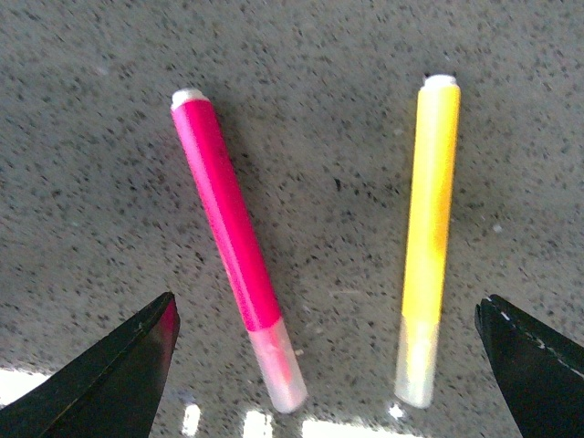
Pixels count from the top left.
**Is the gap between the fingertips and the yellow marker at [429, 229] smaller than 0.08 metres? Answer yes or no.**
Yes

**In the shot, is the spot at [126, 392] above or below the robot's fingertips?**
Below

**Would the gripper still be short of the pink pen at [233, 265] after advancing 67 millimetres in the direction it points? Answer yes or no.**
No

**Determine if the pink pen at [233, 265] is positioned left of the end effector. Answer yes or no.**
Yes

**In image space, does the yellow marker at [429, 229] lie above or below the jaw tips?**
Above

